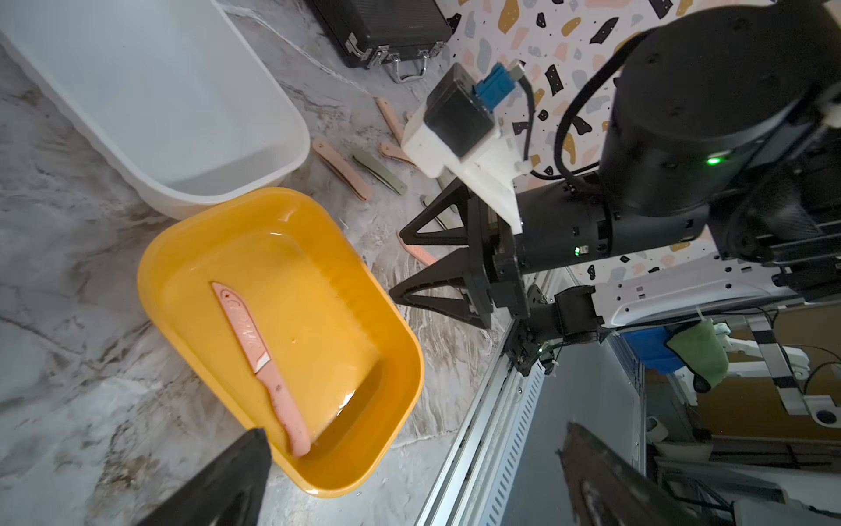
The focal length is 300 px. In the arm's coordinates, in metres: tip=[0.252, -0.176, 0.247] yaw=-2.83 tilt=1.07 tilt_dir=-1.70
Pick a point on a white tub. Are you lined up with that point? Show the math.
White tub: at (153, 73)
Going straight down, the gripper lands at: (253, 431)
Offset right in the image ≈ -0.156 m
Offset up in the image ≈ 0.295 m
Image right, in the arm's axes = (cos(yaw), sin(yaw)) = (cos(-2.83), sin(-2.83)) = (-0.952, -0.307)
Image up, in the arm's axes = (-sin(yaw), cos(yaw)) = (0.307, -0.952)
Move = offset right × image right + offset up × image up = -0.156 × (-0.952, -0.307) + 0.295 × (0.307, -0.952) = (0.239, -0.233) m
Target = tip + move = (0.252, -0.176) + (0.239, -0.233) = (0.491, -0.409) m
Length of the move = √(0.239² + (-0.233)²) = 0.334 m
Lined up (within 0.02 m)? 0.334 ≥ 0.02, so no
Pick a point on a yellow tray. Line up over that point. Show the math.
Yellow tray: at (267, 243)
Going straight down, the gripper lands at: (253, 431)
Offset right in the image ≈ -0.024 m (measured parallel to the ground, though from here the point appears right of the landing spot)
Offset up in the image ≈ 0.165 m
Image right, in the arm's axes = (cos(yaw), sin(yaw)) = (cos(-2.83), sin(-2.83)) = (-0.952, -0.307)
Image up, in the arm's axes = (-sin(yaw), cos(yaw)) = (0.307, -0.952)
Move = offset right × image right + offset up × image up = -0.024 × (-0.952, -0.307) + 0.165 × (0.307, -0.952) = (0.074, -0.150) m
Target = tip + move = (0.252, -0.176) + (0.074, -0.150) = (0.326, -0.326) m
Length of the move = √(0.074² + (-0.150)²) = 0.167 m
Lined up already (within 0.02 m)? 0.167 ≥ 0.02, so no
